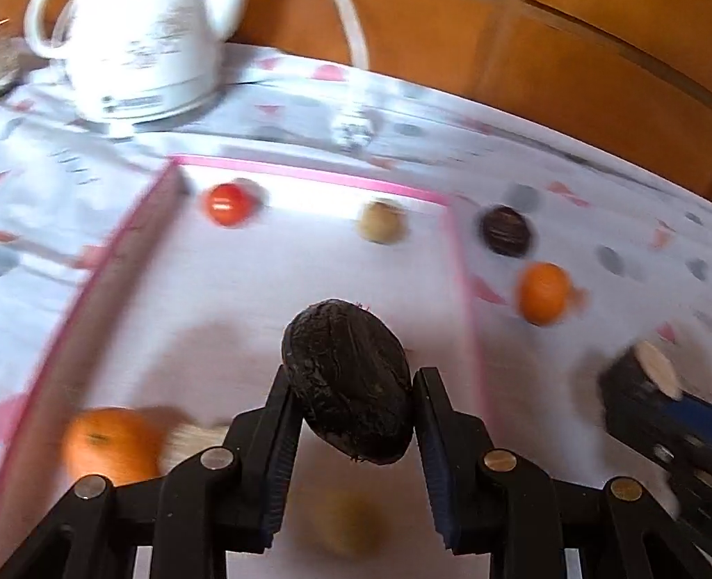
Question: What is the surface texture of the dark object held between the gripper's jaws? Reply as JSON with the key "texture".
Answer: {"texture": "wrinkled"}

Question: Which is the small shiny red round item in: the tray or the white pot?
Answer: The tray

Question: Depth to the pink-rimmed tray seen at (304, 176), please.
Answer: ~10.6 in.

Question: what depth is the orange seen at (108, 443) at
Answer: ~4.9 in.

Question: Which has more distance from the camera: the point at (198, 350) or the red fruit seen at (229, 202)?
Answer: The red fruit seen at (229, 202).

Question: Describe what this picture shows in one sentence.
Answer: A black gripper holds a dark, wrinkled, oval object over a pink-edged tray with a few round, fruit-like items in it, on a table with a patterned white cloth.

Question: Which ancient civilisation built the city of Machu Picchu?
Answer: The Inca

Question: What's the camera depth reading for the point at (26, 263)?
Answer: ~8.3 in.

